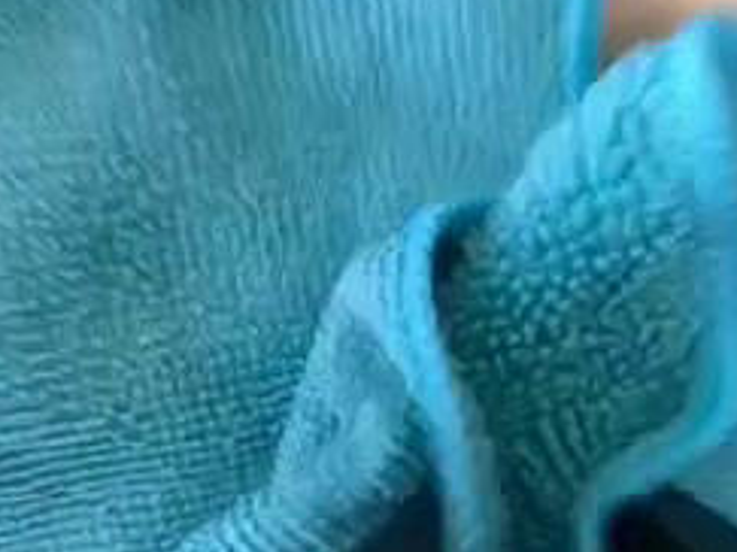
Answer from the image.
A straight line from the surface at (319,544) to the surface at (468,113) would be 48mm long.
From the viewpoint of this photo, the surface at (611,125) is 94mm away.
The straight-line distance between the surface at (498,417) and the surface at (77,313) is 48mm.
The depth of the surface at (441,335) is 94mm.
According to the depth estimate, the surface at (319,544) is 94mm from the camera.
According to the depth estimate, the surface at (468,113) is 107mm from the camera.
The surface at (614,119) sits 94mm from the camera.
